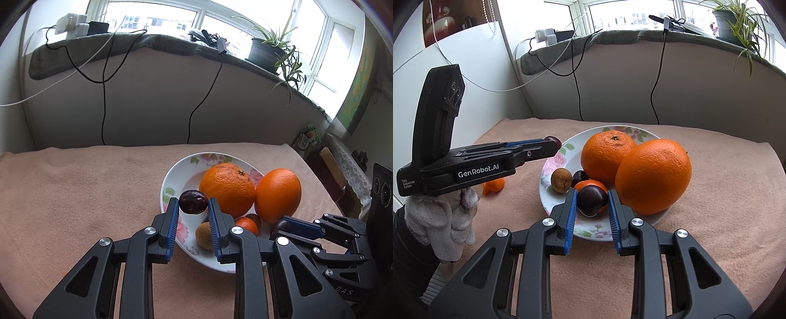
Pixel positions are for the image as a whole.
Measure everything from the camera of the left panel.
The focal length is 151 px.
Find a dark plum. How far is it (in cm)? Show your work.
Position in the image: (193, 201)
Opposite edges: (179, 201), (208, 201)
Apparent size = 208 - 179 = 29 px
Physical size ≈ 2.4 cm
Depth = focal length · physical size / apparent size = 151 · 2.4 / 29 = 12.5 cm
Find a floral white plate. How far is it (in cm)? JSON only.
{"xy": [172, 179], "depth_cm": 18.7}
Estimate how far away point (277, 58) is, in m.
0.305
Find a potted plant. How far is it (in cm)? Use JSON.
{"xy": [268, 53], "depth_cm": 37.4}
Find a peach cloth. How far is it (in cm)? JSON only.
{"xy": [86, 196], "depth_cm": 15.8}
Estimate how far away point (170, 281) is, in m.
0.122
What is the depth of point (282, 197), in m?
0.151
